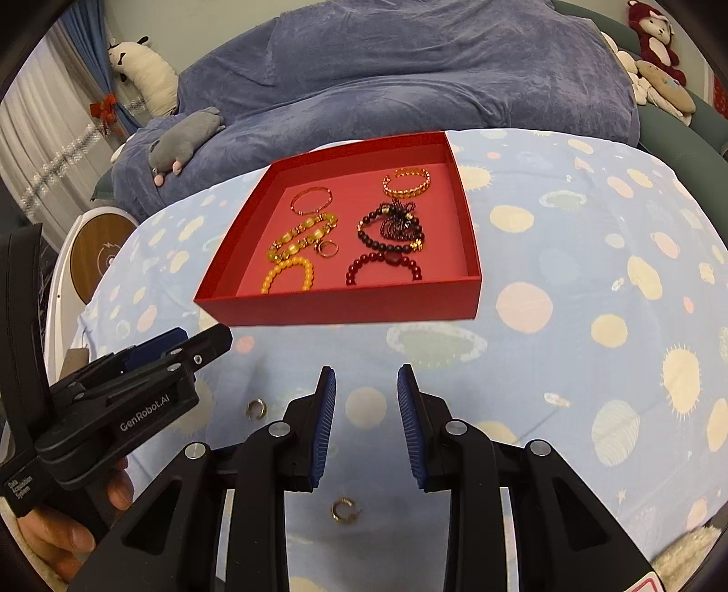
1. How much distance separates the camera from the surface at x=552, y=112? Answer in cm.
57.9
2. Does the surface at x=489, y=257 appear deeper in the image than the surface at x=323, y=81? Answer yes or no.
no
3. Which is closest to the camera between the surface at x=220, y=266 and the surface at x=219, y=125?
surface at x=220, y=266
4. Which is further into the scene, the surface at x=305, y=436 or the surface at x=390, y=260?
surface at x=390, y=260
